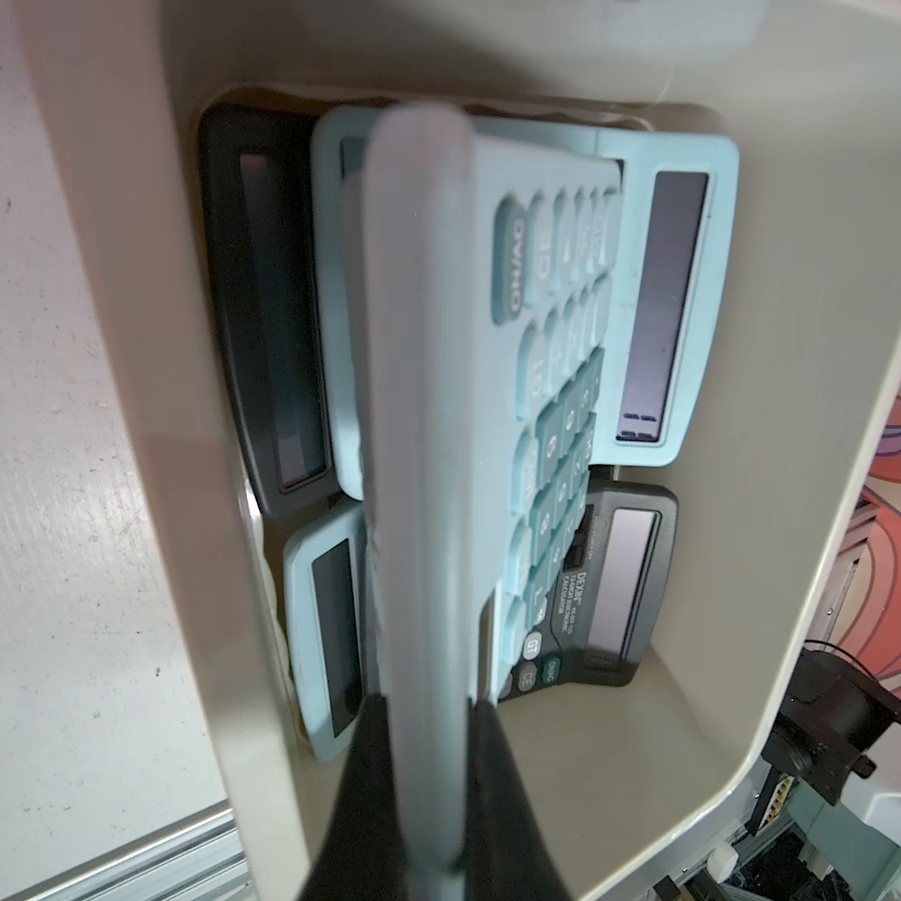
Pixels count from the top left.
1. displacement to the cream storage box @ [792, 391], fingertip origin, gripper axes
Right by 14 centimetres, up by 1 centimetre and forward by 14 centimetres.
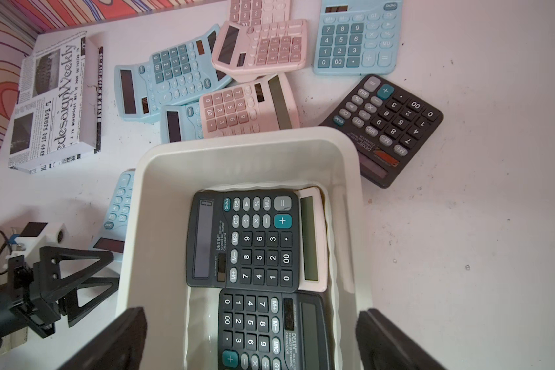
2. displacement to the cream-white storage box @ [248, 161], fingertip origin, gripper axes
Left by 1 centimetre, up by 1 centimetre and forward by 17 centimetres.
